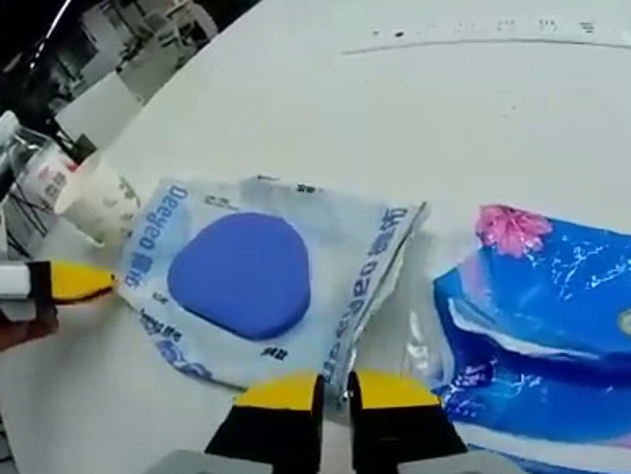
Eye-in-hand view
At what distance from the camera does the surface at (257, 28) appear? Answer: 57 centimetres
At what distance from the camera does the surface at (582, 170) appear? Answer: 14 centimetres
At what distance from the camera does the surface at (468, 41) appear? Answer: 26 centimetres
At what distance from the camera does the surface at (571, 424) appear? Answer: 9 centimetres
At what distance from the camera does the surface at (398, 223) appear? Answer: 16 centimetres
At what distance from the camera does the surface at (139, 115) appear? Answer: 57 centimetres
